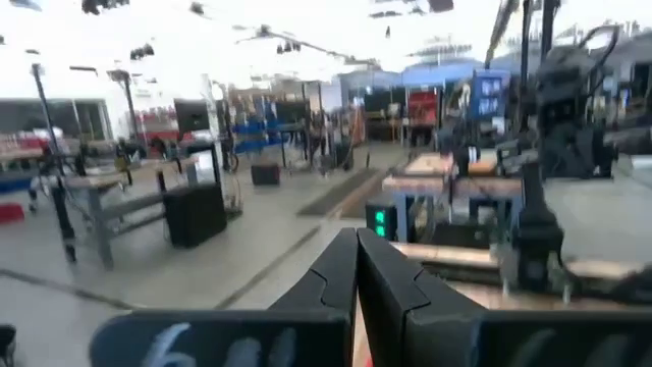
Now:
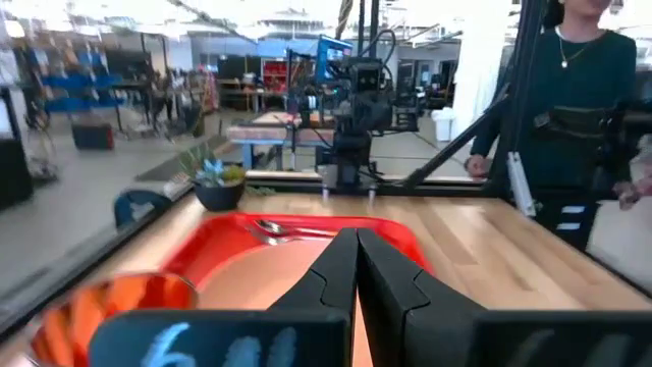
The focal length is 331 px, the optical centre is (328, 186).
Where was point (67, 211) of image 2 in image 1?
[248, 241]
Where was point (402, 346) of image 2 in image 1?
on the gripper
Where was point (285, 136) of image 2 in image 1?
[442, 188]
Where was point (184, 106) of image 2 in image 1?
[336, 143]
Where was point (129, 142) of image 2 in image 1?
[291, 177]
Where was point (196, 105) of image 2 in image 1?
[346, 141]
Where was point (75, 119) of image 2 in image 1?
[252, 158]
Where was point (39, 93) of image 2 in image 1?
[230, 141]
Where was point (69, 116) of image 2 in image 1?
[248, 156]
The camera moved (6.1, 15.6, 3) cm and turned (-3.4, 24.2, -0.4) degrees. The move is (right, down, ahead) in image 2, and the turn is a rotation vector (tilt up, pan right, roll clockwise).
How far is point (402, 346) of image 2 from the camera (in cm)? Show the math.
In image 1: it moves with the camera, so can't triangulate
Depth ≈ 6.1 cm
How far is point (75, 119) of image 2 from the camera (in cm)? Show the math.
In image 1: (252, 158)
Lens distortion: small
Without the rotation = (252, 158) rotated by (3.4, -24.2, 0.4) degrees = (76, 128)
Parallax in y = 128 − 119 = 9 px, too small to triangulate
Depth ≈ 459.9 cm
